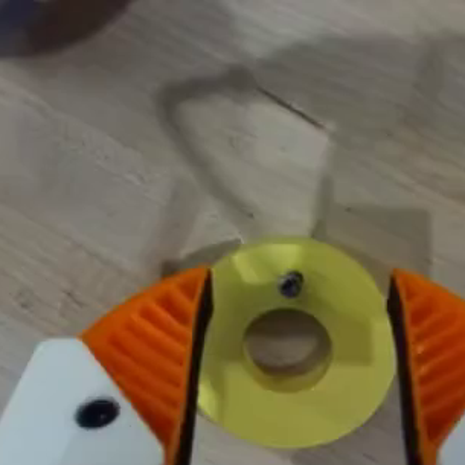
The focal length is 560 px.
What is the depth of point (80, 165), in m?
0.23
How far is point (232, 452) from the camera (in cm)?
25.6
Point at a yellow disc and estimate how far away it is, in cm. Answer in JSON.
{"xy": [282, 410], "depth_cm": 23.3}
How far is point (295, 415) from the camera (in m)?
0.23
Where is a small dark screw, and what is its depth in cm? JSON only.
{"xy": [293, 281], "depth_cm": 22.1}
